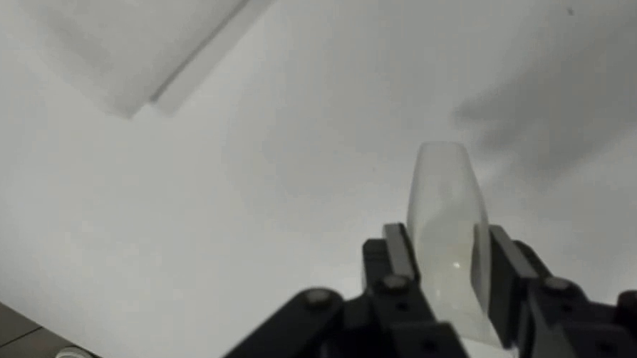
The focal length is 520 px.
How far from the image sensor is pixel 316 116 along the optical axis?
0.23 metres

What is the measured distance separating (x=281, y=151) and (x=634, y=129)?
14.7 centimetres

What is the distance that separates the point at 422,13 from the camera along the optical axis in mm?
199

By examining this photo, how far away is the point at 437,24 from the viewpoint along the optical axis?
0.20 meters

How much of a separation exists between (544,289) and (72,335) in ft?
1.03

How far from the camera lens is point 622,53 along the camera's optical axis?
189mm

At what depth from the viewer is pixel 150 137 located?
0.25 meters

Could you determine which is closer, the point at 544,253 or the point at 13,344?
the point at 544,253

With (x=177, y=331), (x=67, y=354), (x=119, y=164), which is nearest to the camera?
(x=119, y=164)

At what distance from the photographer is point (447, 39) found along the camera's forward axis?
0.661 feet

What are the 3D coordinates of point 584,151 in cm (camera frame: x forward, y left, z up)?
(20.9, -10.9, 1.1)

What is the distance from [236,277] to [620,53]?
0.682 feet

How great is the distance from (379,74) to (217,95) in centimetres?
7.2

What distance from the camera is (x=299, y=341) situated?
10.3 centimetres

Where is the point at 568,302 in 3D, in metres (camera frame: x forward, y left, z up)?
(0.118, -0.058, -0.029)

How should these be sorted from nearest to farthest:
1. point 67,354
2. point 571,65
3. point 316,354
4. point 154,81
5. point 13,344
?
point 316,354, point 571,65, point 154,81, point 67,354, point 13,344

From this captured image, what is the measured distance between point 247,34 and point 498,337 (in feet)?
0.49

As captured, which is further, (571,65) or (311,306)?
(571,65)

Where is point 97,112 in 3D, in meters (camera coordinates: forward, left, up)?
(0.254, 0.103, 0.031)

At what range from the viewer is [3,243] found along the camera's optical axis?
0.31 metres

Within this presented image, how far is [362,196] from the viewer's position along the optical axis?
0.24 meters

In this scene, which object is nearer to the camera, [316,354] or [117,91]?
[316,354]
